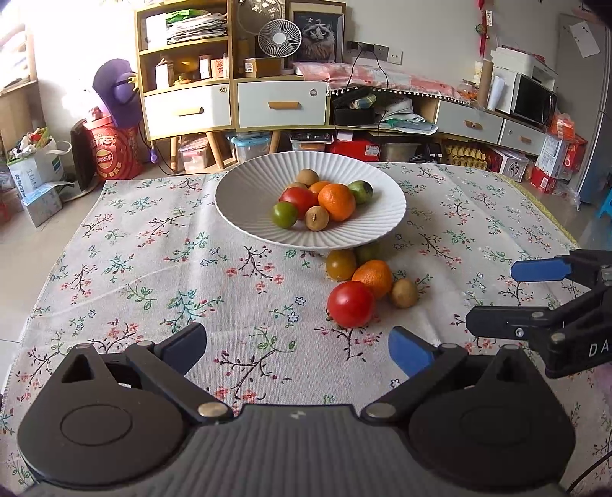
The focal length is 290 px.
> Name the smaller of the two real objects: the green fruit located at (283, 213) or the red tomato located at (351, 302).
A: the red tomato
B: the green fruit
B
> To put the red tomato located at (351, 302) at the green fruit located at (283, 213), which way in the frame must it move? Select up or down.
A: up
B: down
A
